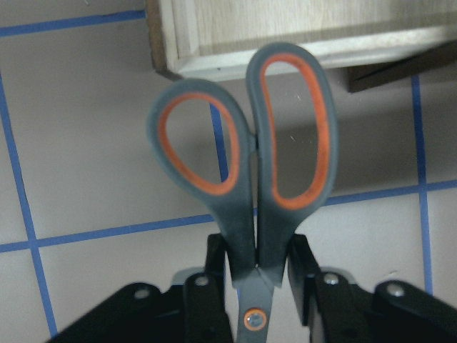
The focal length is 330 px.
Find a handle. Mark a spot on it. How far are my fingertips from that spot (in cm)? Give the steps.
Where the fingertips would meet: at (258, 251), depth ≈ 15.9 cm
Handle: at (278, 223), depth ≈ 14.4 cm
Ahead = object depth − fingertip depth = 14.4 − 15.9 = -1.5 cm
Right of the fingertips ≈ 0.8 cm
Down from the fingertips ≈ -1.6 cm
Straight-line distance = √(ahead² + right² + down²) = √((-1.5)² + 0.8² + (-1.6)²) = 2.3 cm
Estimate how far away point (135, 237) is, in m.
0.396
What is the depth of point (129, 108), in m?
0.377
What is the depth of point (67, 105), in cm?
37.3
